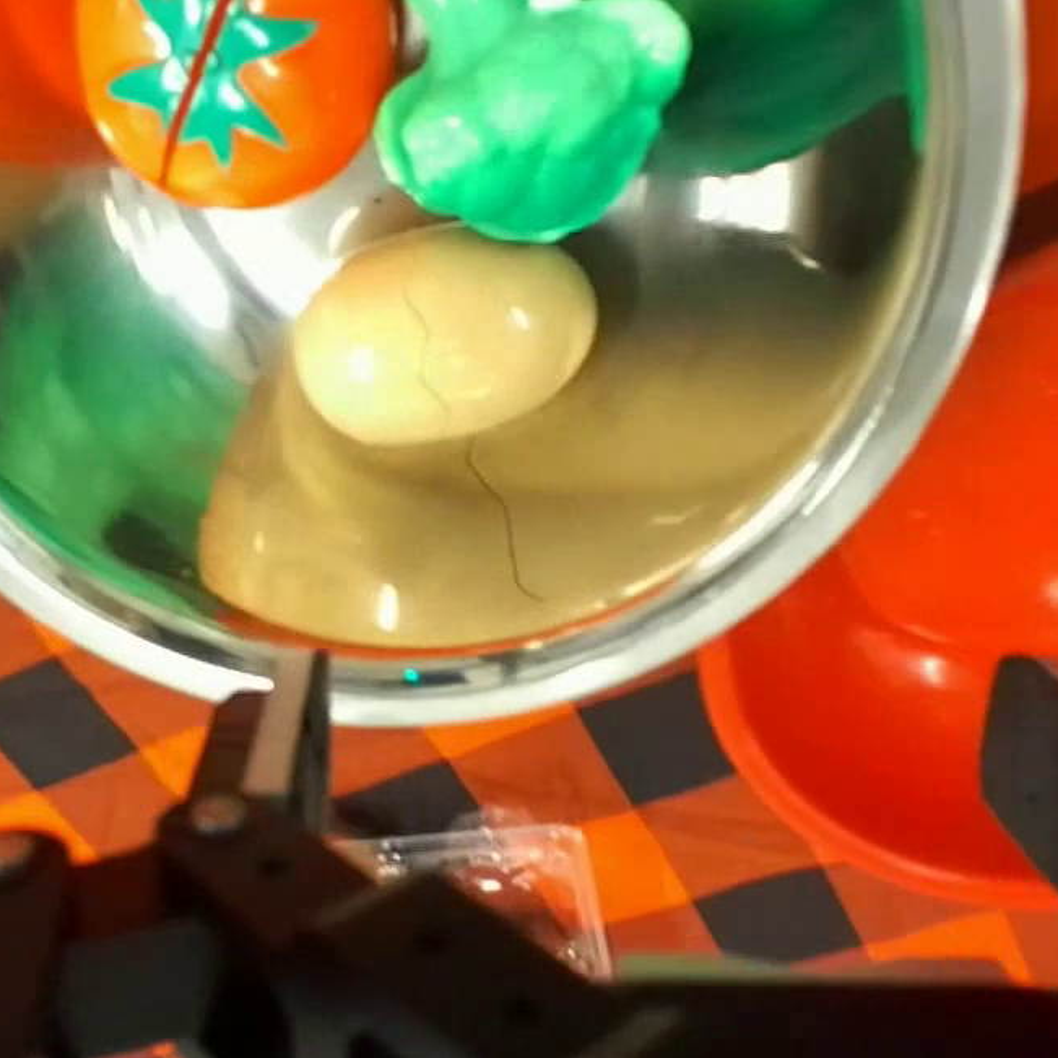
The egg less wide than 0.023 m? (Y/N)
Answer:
N
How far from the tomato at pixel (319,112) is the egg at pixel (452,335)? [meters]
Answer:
around 0.05 m
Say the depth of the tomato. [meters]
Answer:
around 0.22 m
